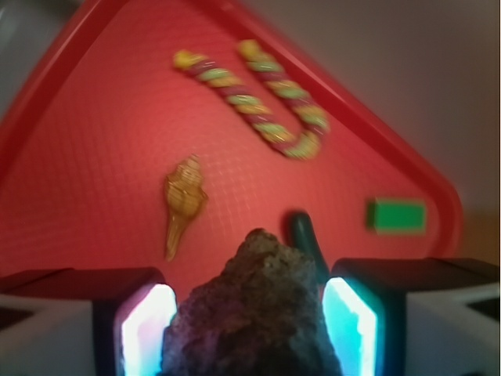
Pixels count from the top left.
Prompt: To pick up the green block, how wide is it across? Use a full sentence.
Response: A grasp on the green block requires a jaw opening of about 3.4 centimetres.

